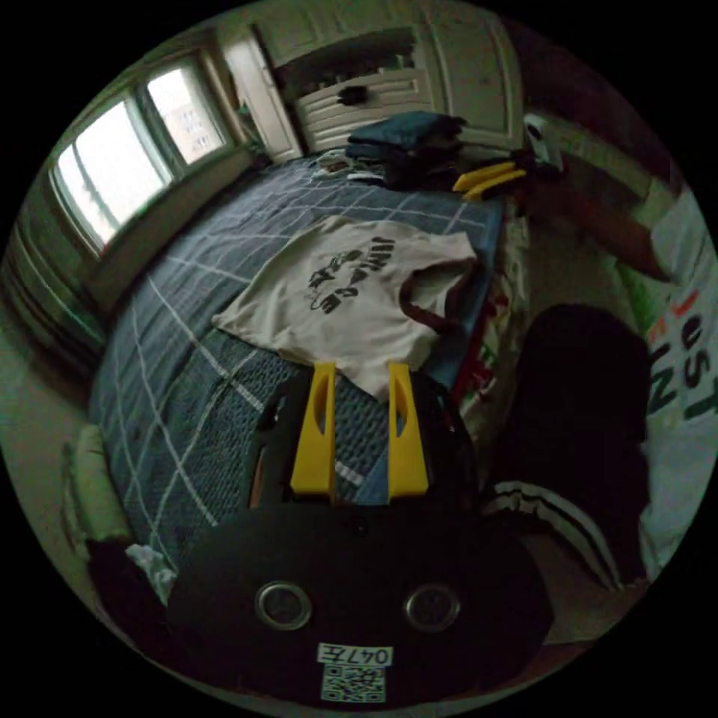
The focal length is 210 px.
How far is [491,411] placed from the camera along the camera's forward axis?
24.0 centimetres

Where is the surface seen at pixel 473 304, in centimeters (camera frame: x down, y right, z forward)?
(-9.2, 17.3, 29.8)

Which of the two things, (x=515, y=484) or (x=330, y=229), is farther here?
(x=330, y=229)

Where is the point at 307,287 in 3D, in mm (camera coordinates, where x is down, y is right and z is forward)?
(-154, -114, 404)

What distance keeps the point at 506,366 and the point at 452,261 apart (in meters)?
0.214

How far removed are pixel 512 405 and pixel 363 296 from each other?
294 mm

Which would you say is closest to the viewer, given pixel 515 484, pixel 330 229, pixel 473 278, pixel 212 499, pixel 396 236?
pixel 515 484

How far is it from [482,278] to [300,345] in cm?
33.7

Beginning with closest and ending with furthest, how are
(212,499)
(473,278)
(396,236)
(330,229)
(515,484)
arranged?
(515,484) < (212,499) < (473,278) < (396,236) < (330,229)

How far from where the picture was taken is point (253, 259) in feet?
1.789

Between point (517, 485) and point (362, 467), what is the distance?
0.188 metres

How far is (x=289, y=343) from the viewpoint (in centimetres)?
32.5

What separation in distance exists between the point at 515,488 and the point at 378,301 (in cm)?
33.1

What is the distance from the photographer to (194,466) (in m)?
0.269

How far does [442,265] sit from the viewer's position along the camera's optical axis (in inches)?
13.76

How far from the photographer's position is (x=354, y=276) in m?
0.375

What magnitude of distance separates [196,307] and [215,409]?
0.385 meters

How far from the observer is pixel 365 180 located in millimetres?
669

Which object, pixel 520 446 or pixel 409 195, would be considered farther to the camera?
pixel 409 195

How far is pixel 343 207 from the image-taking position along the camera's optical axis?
598mm

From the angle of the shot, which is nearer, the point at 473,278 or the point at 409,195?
the point at 473,278

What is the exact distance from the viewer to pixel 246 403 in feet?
0.978

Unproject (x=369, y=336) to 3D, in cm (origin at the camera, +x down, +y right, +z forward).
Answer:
(-3.9, 1.0, 30.9)
